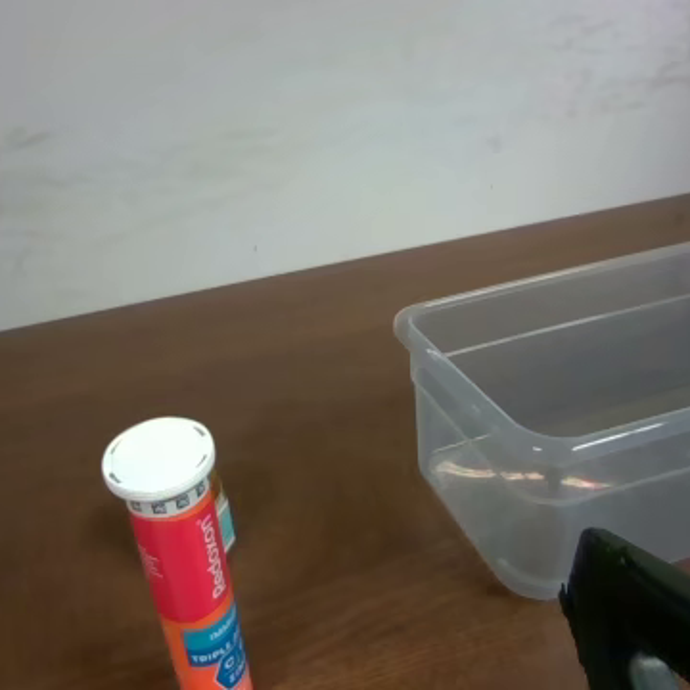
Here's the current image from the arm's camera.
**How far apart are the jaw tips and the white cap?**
9.4 cm

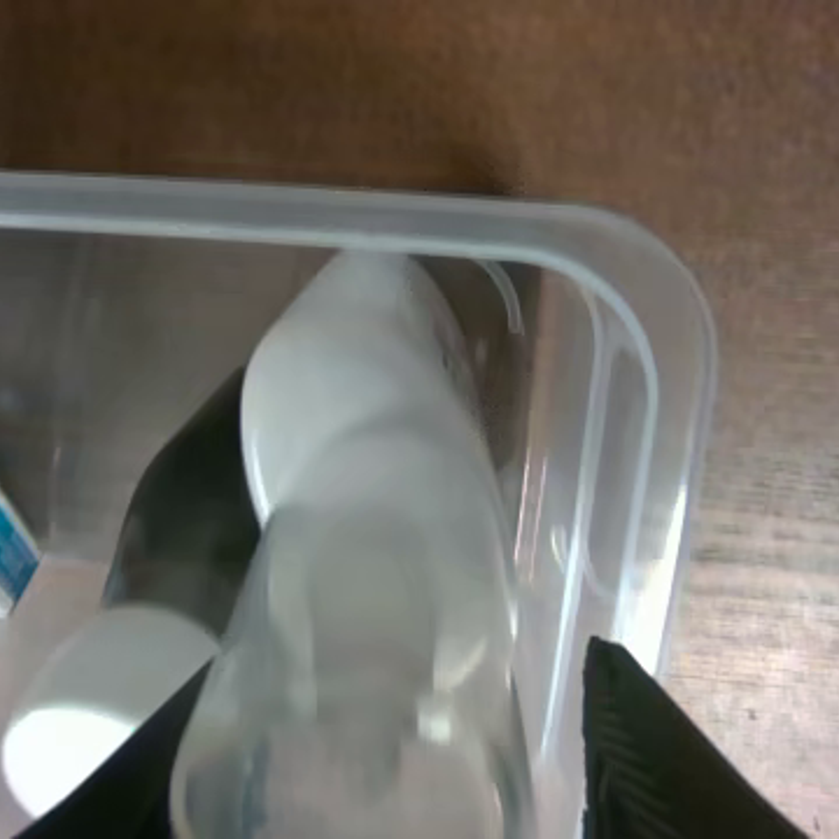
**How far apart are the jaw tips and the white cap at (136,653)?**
3.8 cm

